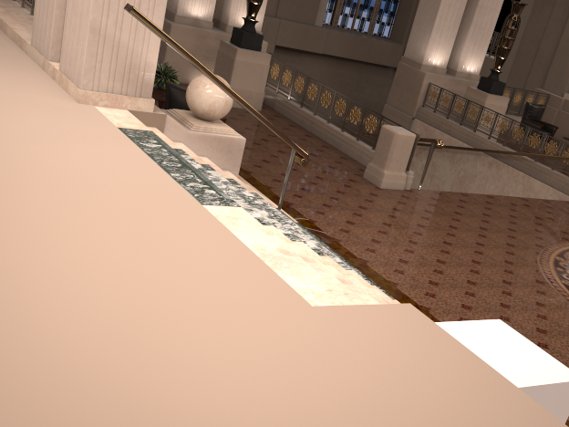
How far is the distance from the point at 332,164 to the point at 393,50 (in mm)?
14243

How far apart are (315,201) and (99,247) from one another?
5628mm

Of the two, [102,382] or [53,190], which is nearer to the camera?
[102,382]

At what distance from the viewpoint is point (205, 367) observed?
12.2 feet

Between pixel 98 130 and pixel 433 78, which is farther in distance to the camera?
pixel 433 78

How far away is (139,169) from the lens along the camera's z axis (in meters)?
6.36

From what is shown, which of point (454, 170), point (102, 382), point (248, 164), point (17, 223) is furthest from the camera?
point (454, 170)

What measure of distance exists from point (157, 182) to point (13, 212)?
1395mm

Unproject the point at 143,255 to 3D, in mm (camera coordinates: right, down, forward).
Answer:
(-832, 249, 4809)

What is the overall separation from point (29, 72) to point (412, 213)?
501 cm

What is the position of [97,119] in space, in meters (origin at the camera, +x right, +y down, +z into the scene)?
(-1.66, -0.82, 7.44)

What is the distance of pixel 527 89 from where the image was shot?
21.7 m

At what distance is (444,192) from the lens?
12266mm

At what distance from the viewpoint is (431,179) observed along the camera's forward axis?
17419 mm

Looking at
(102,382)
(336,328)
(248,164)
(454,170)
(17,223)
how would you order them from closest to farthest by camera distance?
(102,382)
(336,328)
(17,223)
(248,164)
(454,170)

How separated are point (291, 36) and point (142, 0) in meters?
16.1

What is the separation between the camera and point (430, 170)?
57.3 ft

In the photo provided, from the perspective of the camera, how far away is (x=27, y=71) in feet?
27.9

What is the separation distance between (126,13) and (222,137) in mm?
1583

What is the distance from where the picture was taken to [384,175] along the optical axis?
11.5m

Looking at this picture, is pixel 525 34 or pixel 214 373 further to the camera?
pixel 525 34

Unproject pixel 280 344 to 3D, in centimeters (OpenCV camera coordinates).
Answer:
(-2, 68, 413)

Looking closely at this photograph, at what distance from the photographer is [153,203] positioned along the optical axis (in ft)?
18.7
